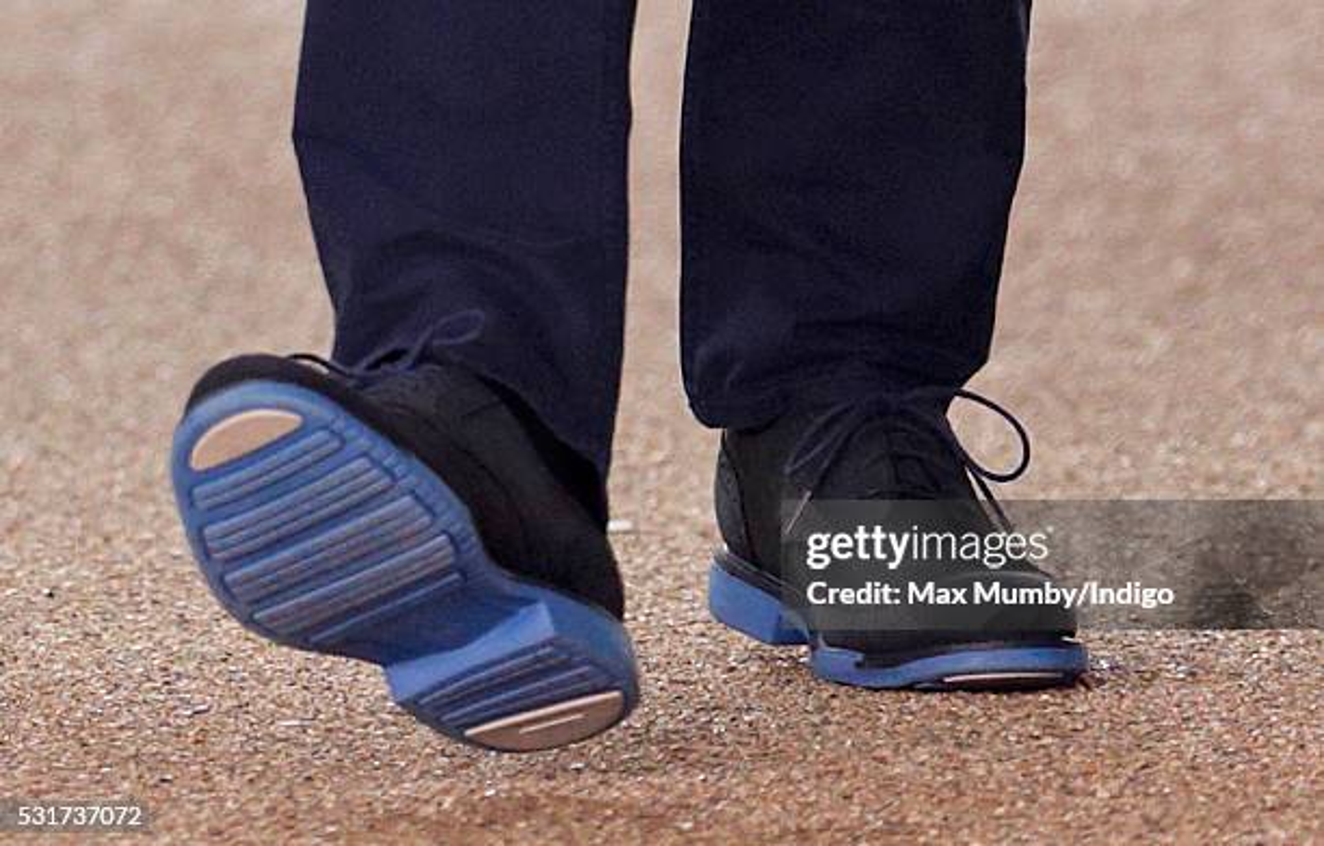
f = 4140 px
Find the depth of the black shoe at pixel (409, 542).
About 177 centimeters from the camera.
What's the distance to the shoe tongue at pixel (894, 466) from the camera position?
It's roughly 208 centimeters from the lens.
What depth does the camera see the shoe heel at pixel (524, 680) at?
About 183 centimeters from the camera.
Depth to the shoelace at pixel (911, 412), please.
The depth is 210 centimeters.
